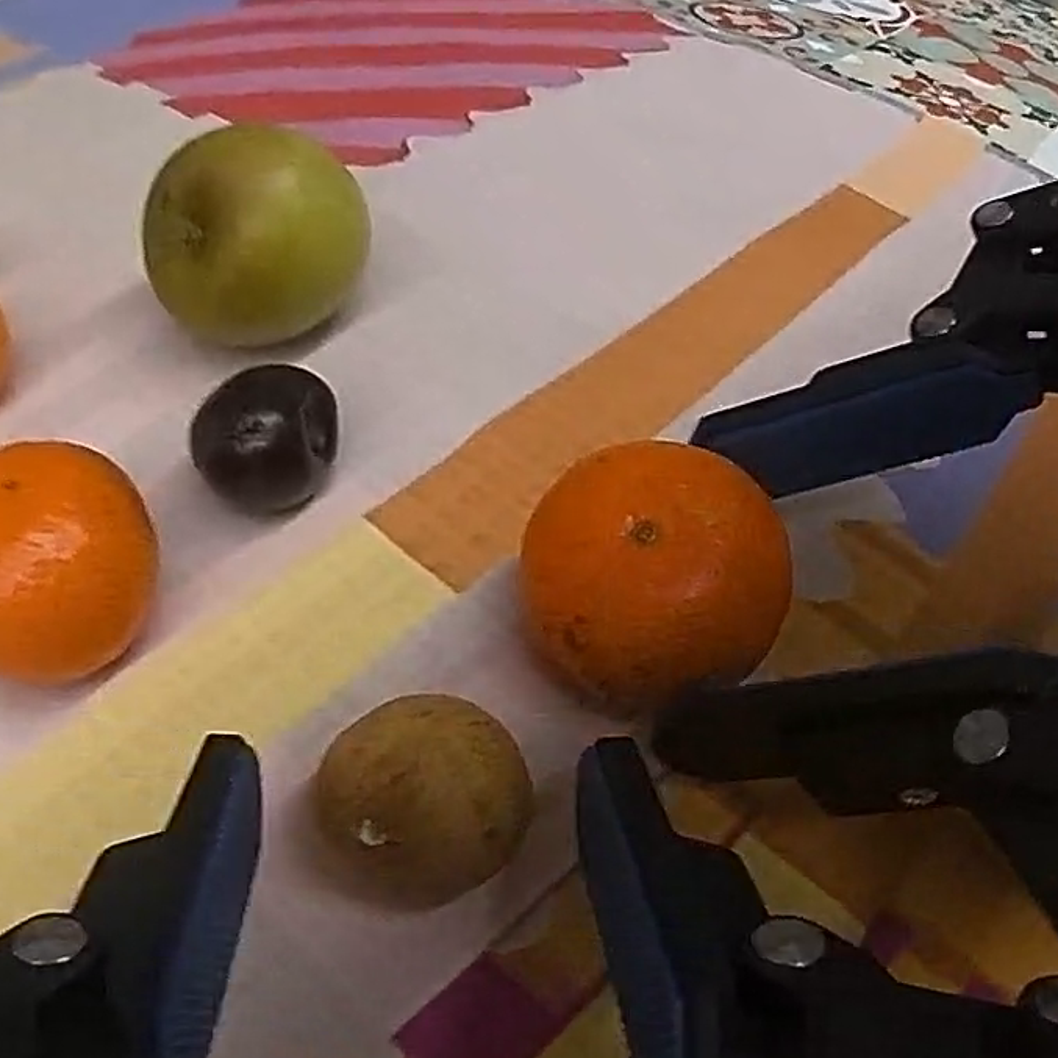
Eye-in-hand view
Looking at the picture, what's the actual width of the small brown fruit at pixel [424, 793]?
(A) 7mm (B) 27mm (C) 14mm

B

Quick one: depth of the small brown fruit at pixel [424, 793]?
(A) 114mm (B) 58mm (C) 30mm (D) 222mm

A

